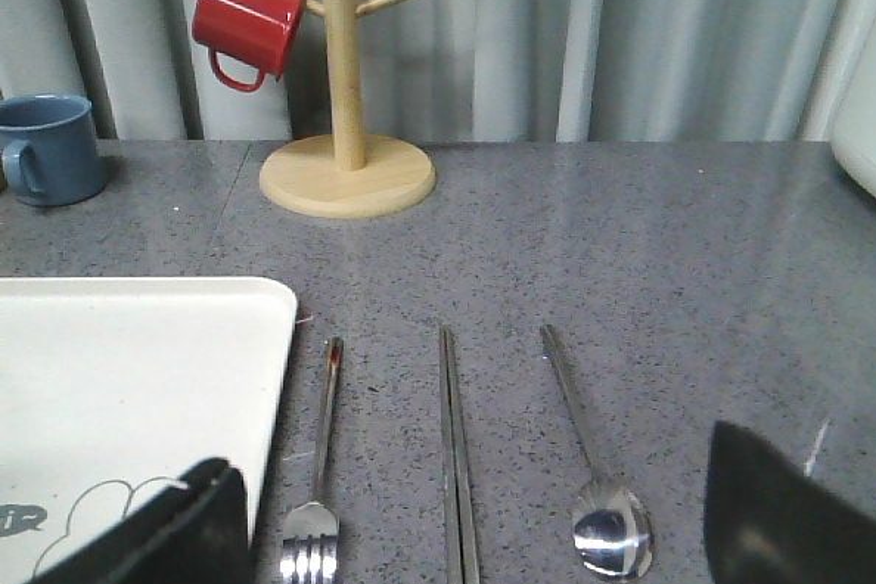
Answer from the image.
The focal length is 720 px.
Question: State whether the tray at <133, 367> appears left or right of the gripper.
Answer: I'm going with left.

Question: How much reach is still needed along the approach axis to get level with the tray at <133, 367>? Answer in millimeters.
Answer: 281 millimeters more.

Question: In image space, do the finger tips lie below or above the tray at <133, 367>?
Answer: The finger tips appear below the tray at <133, 367> in the image.

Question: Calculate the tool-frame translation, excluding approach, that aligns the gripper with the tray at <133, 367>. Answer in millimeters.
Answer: Go 197 millimeters left and 110 millimeters down.

